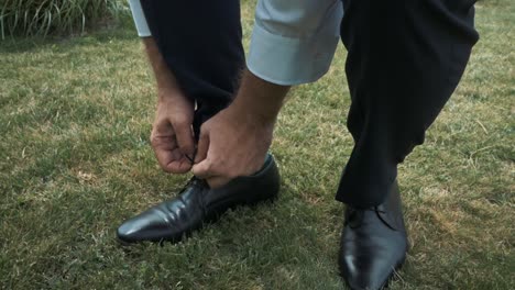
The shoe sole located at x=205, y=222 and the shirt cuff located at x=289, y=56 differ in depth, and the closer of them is the shirt cuff.
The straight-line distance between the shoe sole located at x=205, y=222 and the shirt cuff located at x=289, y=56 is 0.41 m.
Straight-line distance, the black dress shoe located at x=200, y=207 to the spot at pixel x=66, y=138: 0.51 m.
